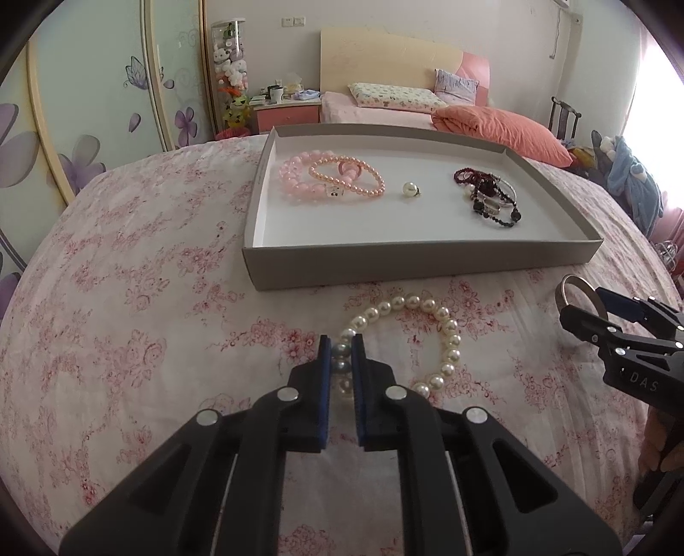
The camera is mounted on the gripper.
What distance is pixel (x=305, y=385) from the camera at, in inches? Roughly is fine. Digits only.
3

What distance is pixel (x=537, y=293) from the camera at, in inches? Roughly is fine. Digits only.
6

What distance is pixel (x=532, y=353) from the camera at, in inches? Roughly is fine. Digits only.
5

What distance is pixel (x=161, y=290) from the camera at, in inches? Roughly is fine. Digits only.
6

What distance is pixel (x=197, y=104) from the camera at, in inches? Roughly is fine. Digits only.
53

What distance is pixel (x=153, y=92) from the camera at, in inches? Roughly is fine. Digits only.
32

